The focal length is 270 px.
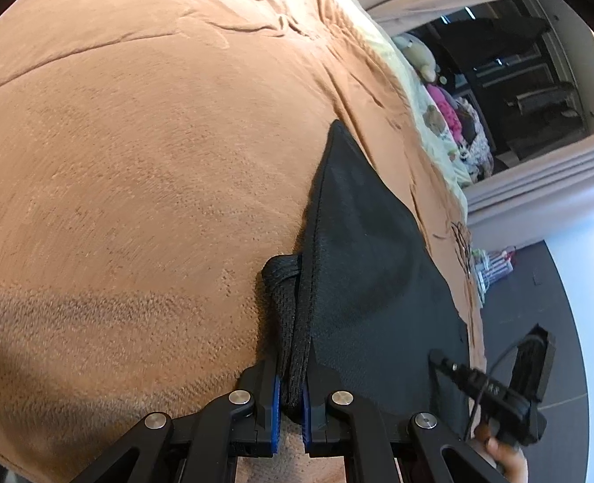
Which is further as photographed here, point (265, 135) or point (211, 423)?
point (265, 135)

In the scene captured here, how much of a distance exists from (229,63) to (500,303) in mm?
2161

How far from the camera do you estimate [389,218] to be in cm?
27.1

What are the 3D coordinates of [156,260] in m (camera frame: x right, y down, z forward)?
(-0.047, 0.006, 0.083)

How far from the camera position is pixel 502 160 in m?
1.920

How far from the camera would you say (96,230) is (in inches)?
2.69

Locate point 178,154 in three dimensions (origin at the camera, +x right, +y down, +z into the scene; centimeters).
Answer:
(-5.2, -4.0, 10.9)

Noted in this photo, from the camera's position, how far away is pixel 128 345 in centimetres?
6.4

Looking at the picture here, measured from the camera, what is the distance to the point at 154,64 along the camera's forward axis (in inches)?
4.49

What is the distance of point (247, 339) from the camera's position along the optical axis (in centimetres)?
10.3

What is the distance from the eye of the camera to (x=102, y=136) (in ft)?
0.258

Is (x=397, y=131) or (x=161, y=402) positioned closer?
(x=161, y=402)

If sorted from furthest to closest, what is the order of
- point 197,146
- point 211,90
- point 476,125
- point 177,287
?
point 476,125
point 211,90
point 197,146
point 177,287

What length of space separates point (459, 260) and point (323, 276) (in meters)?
0.872

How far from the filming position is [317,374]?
8.5 cm

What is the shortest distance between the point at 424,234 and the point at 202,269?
0.474 meters

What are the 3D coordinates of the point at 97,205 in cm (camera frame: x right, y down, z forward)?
(-6.4, -1.4, 7.1)

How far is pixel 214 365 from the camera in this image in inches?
3.37

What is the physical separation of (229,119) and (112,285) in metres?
0.120

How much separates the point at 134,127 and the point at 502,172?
1.983 metres

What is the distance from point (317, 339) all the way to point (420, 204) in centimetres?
50.9

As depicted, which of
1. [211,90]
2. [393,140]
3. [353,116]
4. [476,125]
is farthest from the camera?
[476,125]

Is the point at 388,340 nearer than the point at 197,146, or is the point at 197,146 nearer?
the point at 197,146
